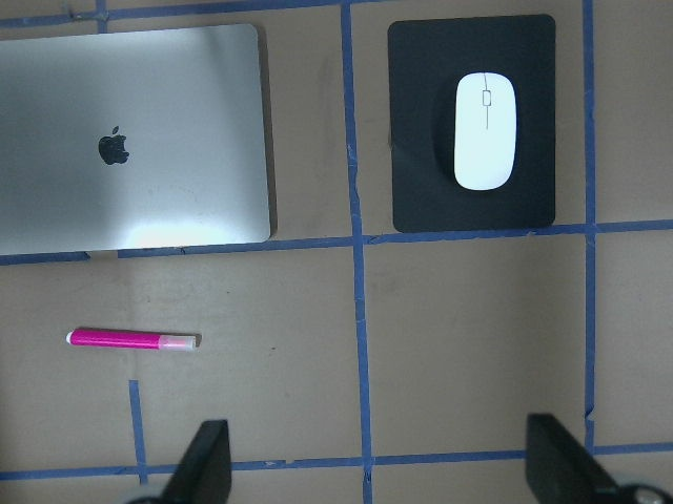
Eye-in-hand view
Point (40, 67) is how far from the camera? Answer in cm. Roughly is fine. 49 centimetres, roughly.
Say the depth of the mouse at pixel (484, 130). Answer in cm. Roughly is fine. Around 47 centimetres.
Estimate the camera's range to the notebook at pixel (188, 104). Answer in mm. Somewhere near 489 millimetres.
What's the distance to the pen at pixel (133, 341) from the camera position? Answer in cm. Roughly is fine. I'd say 51 centimetres.
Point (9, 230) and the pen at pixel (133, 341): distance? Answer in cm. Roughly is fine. Looks like 17 centimetres.
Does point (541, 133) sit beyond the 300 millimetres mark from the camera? Yes
